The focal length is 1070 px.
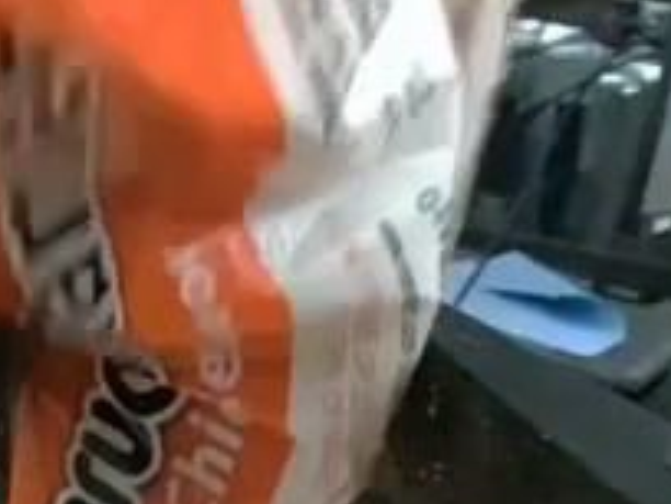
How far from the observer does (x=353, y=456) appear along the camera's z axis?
0.102m

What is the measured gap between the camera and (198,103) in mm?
78

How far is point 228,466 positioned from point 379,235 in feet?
0.082

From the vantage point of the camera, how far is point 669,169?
98.6 cm

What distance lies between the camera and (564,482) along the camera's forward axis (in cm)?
7.8

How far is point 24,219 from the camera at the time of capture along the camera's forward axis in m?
0.088

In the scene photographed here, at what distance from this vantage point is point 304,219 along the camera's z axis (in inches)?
3.40

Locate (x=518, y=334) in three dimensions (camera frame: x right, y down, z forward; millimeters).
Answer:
(164, 75, 1085)

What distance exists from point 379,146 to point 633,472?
29 millimetres

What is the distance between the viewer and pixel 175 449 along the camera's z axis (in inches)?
3.77

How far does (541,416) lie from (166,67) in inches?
1.44

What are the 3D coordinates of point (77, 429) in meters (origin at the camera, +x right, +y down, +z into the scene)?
(-0.024, 0.016, 0.097)

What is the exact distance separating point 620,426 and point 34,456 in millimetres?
51

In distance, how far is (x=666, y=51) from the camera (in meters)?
0.890

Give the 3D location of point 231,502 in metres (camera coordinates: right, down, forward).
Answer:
(-0.010, 0.023, 0.099)

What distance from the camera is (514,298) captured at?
1.225 meters

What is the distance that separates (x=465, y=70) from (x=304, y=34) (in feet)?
0.055

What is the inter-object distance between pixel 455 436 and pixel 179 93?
0.121 ft
